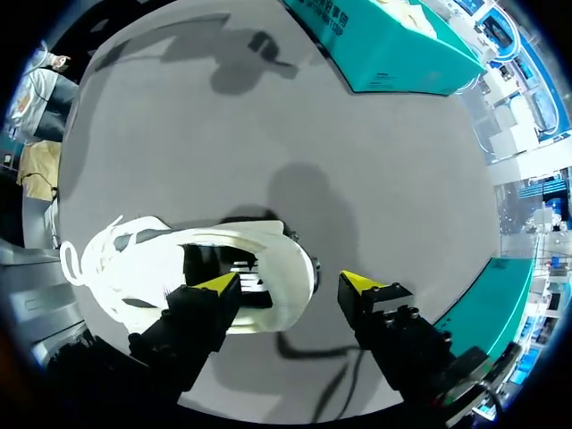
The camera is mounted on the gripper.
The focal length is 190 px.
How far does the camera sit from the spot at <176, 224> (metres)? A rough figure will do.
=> Looks like 0.19 metres.
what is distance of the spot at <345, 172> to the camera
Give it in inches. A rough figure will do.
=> That's 9 inches.
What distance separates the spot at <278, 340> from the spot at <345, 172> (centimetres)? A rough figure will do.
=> I get 22 centimetres.
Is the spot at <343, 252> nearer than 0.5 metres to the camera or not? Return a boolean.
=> True
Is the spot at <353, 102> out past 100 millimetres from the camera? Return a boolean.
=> True
